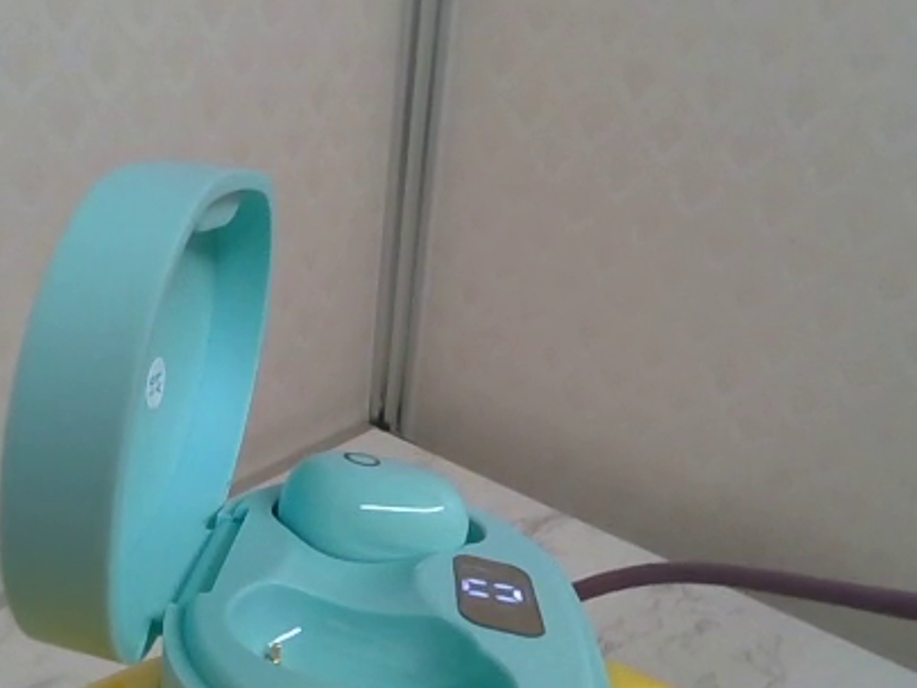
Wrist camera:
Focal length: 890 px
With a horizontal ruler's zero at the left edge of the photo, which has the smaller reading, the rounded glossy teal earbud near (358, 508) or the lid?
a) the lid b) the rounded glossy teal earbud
a) the lid
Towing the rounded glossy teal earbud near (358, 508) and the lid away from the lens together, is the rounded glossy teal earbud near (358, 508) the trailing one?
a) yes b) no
b) no
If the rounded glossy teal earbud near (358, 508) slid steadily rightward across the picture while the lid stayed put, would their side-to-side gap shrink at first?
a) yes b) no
b) no
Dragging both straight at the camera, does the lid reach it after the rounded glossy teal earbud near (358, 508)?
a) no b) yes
a) no
